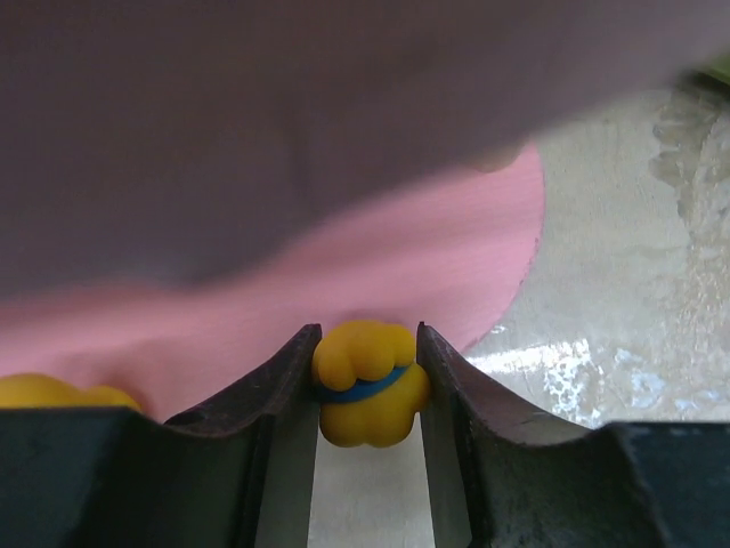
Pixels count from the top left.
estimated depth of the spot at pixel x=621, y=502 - 34mm.
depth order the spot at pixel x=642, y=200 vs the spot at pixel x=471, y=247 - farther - The spot at pixel x=642, y=200.
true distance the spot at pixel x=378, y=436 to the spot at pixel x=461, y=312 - 71mm.
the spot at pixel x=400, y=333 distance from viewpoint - 113mm.
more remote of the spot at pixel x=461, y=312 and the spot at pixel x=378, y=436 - The spot at pixel x=461, y=312.
